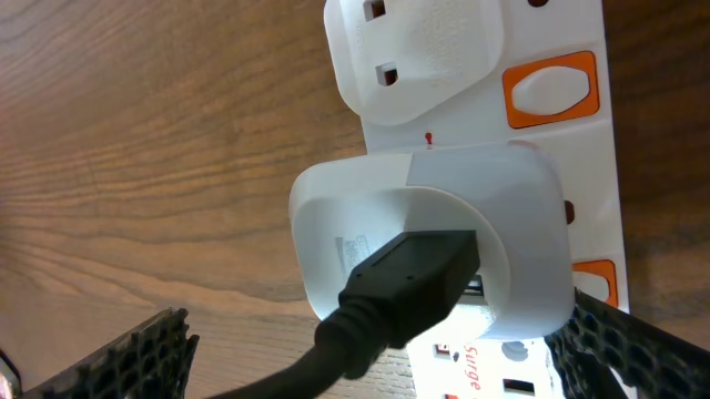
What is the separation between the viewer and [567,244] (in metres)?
0.070

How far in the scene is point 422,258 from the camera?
0.196ft

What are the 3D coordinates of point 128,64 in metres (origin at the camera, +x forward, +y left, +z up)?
(0.198, 0.124, 0.074)

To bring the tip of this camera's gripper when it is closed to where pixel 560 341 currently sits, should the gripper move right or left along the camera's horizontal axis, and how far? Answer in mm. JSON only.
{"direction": "right", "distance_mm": 46}

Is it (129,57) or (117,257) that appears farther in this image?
(117,257)

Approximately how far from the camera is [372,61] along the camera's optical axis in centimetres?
10.2

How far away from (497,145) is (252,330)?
6.99 inches

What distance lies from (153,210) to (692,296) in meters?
0.251

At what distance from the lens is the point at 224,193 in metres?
0.186

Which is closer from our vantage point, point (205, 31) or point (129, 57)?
point (205, 31)

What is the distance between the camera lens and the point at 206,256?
0.678ft

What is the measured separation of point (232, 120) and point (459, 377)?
144mm

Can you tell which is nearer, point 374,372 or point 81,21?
point 374,372

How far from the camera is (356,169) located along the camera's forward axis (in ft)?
0.278

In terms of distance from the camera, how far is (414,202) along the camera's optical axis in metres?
0.075

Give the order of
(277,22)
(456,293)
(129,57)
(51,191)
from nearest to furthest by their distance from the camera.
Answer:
(456,293), (277,22), (129,57), (51,191)

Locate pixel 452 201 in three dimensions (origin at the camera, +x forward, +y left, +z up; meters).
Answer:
(0.072, -0.020, -0.001)

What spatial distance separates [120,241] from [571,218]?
0.270m

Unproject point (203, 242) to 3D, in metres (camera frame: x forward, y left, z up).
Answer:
(0.205, 0.085, -0.025)

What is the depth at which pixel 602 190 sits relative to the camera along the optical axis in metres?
0.090

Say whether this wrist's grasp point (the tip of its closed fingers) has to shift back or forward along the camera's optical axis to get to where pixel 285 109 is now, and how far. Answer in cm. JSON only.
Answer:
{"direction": "forward", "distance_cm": 6.1}

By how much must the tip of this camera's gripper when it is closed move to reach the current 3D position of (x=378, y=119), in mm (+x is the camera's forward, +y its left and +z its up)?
(11, -8, 58)

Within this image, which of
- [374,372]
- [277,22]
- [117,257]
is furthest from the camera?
[117,257]

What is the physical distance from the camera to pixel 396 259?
0.061 metres

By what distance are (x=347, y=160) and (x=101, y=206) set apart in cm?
23.7

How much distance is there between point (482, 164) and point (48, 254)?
0.384m

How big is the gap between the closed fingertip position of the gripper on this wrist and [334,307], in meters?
0.007
